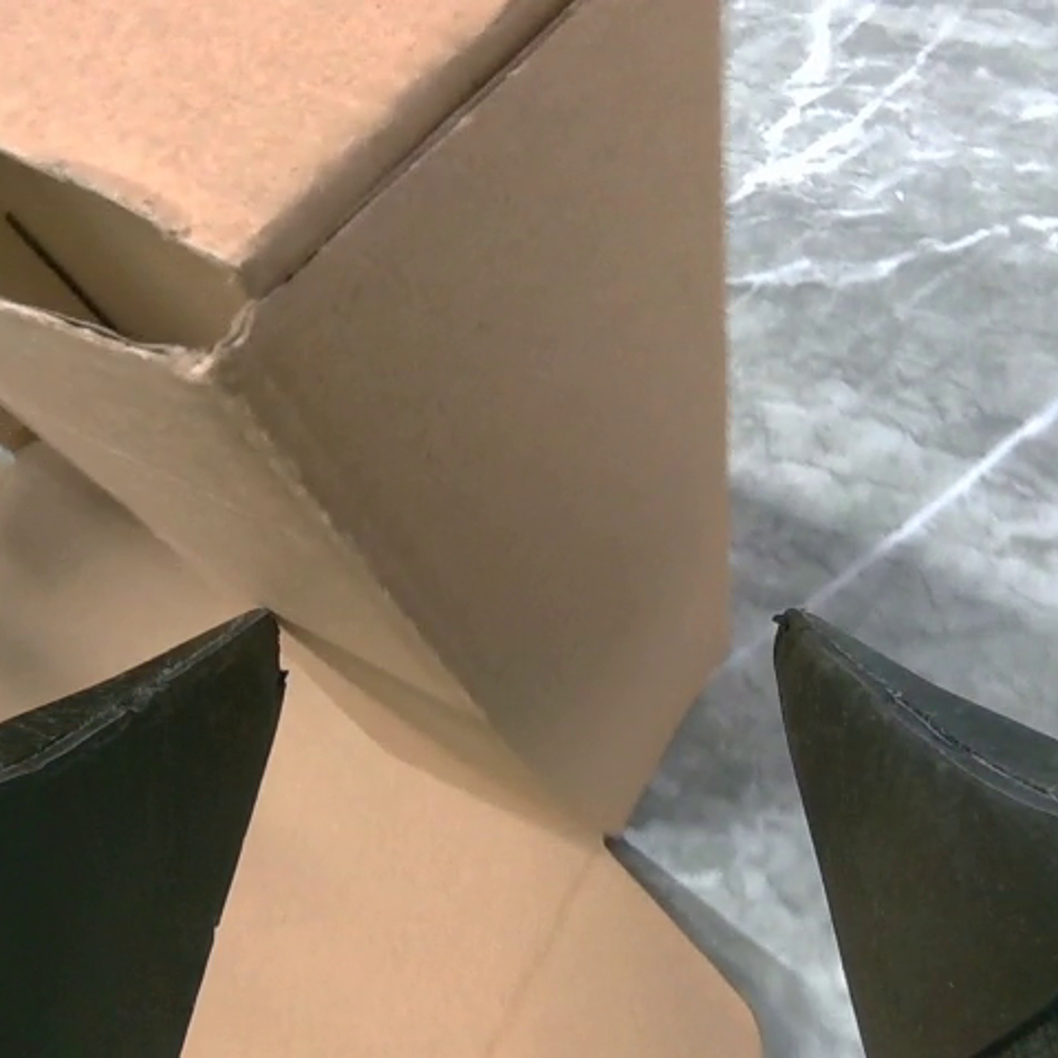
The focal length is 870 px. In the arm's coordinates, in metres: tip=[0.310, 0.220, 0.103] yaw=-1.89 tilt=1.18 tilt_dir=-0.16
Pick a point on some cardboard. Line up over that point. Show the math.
Cardboard: at (415, 920)
Spot straight below the gripper: (661, 682)
Error right in the image ≈ -0.072 m
Error up in the image ≈ -0.064 m
Image right, in the arm's axes = (cos(yaw), sin(yaw)) = (cos(-1.89), sin(-1.89)) = (-0.314, -0.949)
Image up, in the arm's axes = (-sin(yaw), cos(yaw)) = (0.949, -0.314)
Move = error right × image right + error up × image up = -0.072 × (-0.314, -0.949) + (-0.064) × (0.949, -0.314) = (-0.038, 0.088) m
Goal = tip + move = (0.310, 0.220) + (-0.038, 0.088) = (0.272, 0.308) m
Length of the move = √((-0.038)² + 0.088²) = 0.096 m
Already lined up (within 0.02 m)? 0.096 ≥ 0.02, so no
